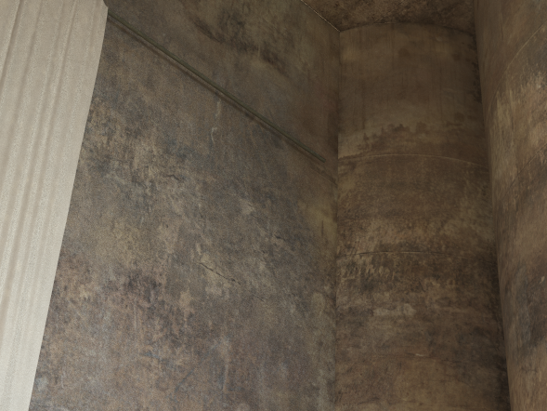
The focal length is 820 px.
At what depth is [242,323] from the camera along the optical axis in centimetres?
910

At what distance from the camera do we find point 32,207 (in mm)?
7511

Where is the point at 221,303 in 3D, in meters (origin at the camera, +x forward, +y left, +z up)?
(9.00, 0.57, -1.07)

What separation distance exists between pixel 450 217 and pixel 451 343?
6.25 ft

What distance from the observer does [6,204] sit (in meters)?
7.33

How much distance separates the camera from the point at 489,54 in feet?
36.8

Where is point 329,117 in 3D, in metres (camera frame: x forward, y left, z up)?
(12.20, -0.78, 1.22)

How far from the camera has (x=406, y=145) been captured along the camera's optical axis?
1182 cm

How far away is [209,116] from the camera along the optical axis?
1025 centimetres

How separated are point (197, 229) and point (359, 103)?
4165mm

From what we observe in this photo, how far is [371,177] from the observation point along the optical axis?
11.6m

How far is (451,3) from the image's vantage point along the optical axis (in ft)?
42.7

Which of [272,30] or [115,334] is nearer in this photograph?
[115,334]

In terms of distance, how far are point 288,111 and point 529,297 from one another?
14.4 feet

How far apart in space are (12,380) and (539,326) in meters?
5.11

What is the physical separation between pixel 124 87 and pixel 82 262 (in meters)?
2.40

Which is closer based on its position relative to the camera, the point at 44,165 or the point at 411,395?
the point at 44,165

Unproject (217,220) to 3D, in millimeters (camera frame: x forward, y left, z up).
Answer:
(9539, 645, -178)

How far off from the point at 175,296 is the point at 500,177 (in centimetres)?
419

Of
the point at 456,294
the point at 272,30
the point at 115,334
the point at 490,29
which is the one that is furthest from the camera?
the point at 272,30

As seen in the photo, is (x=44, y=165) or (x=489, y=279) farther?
(x=489, y=279)

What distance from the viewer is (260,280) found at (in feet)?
31.6

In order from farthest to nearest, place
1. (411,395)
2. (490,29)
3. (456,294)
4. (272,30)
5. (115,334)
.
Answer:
(272,30), (490,29), (456,294), (411,395), (115,334)
